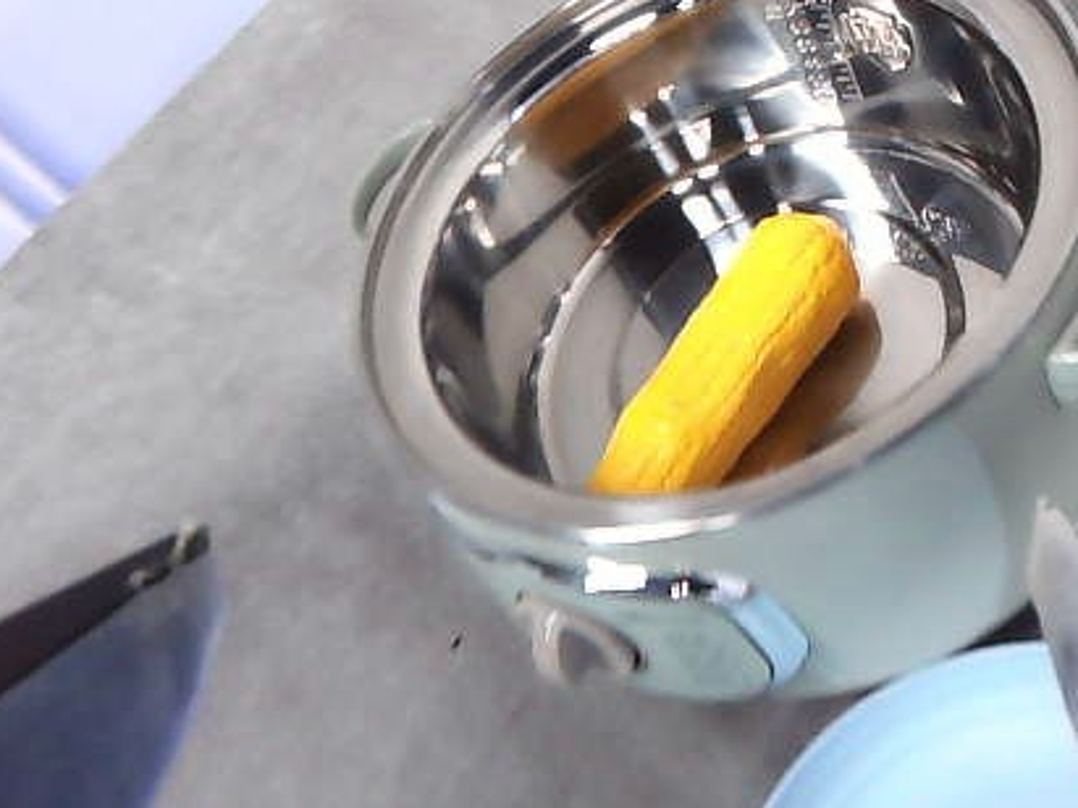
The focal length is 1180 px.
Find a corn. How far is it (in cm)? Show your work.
Pixel: (733, 355)
Edges: (680, 333), (781, 405)
Size in pixels = √((781 - 680)² + (405 - 333)²) = 124 px
Actual size ≈ 4.0 cm
Distance from the camera = focal length × actual size / size in pixels = 1180 × 4.0 / 124 = 38.1 cm
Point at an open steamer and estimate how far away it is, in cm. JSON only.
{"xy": [827, 544], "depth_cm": 30.3}
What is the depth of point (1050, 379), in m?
0.301
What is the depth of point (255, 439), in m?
0.576
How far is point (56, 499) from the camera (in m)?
0.608
